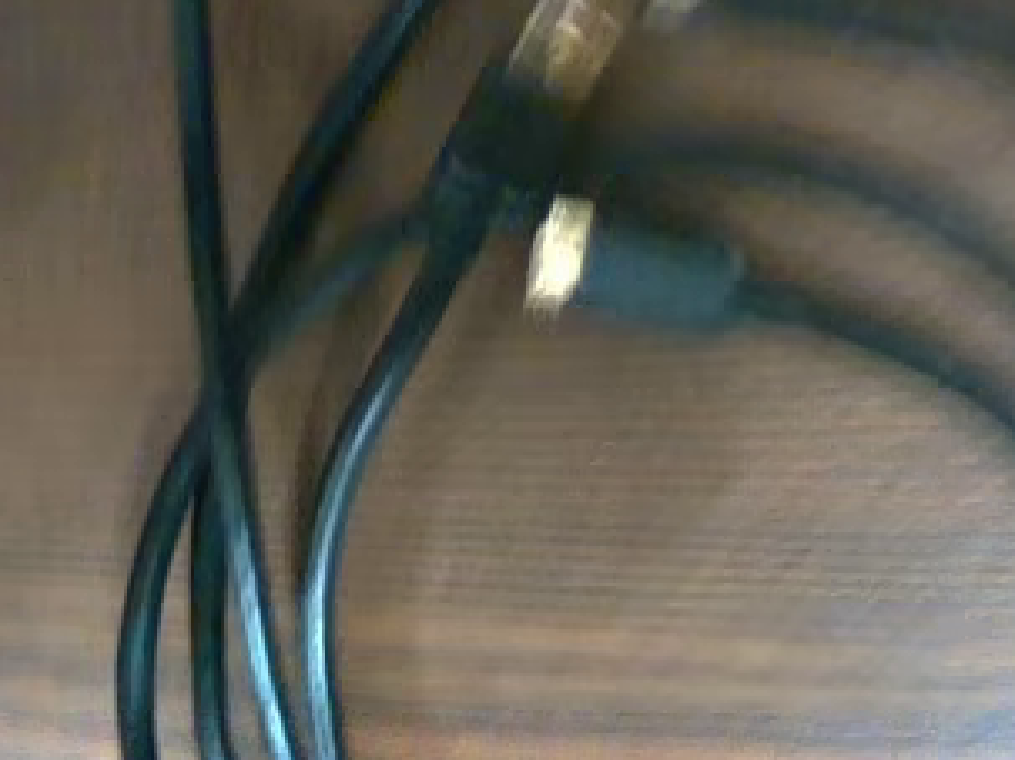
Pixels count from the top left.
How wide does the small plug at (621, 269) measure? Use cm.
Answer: 1.3 cm.
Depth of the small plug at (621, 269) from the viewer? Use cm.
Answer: 15.4 cm.
